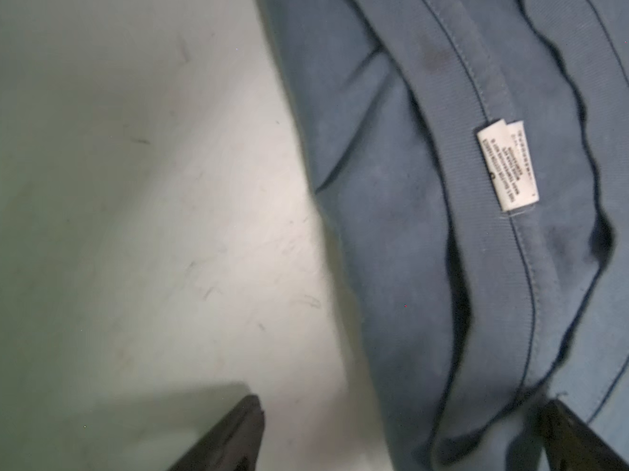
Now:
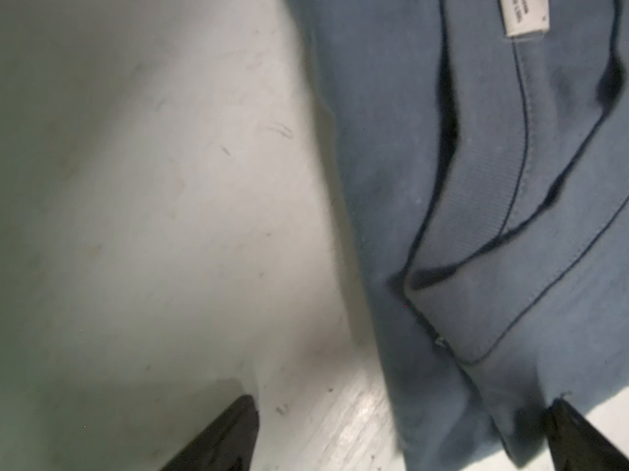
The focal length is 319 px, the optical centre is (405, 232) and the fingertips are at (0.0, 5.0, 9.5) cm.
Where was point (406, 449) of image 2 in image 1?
out of view
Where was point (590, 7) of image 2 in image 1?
[572, 175]
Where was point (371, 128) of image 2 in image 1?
[392, 310]
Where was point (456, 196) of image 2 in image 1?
[473, 366]
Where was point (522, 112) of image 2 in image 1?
[525, 279]
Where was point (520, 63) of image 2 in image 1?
[518, 233]
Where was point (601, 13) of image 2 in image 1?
[582, 179]
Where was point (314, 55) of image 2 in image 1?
[341, 254]
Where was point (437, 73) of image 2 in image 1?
[446, 253]
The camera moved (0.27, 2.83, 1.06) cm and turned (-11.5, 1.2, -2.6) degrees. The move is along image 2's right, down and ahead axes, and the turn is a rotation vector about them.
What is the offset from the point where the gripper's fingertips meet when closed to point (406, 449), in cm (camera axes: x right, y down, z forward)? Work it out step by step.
Same point in image 1: out of view, so can't triangulate
Estimated depth ≈ 10.6 cm
Right of the camera ≈ 0.0 cm
Down from the camera ≈ 6.8 cm
Offset = (right, down, depth) - fingertips = (0.0, 6.8, 10.6) - (0.0, 5.0, 9.5) = (0.0, 1.8, 1.1) cm
Between the fingers? no
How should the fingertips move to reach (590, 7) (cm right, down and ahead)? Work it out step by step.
Same point in image 1: (572, 175)
Lens distortion: small, but non-square pixels can throw off triangulation
Estimated depth ≈ 9.6 cm
Right of the camera ≈ 5.6 cm
Down from the camera ≈ -6.4 cm
Offset = (right, down, depth) - fingertips = (5.6, -6.4, 9.6) - (0.0, 5.0, 9.5) = (5.6, -11.4, 0.1) cm
Between the fingers? no
